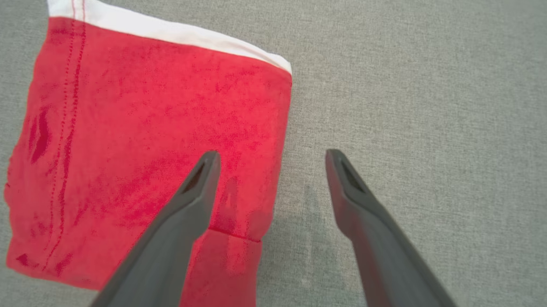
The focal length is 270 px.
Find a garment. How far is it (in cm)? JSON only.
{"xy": [153, 92], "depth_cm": 15.5}
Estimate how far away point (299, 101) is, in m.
0.20
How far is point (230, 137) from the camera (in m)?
0.16
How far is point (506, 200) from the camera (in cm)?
18.7
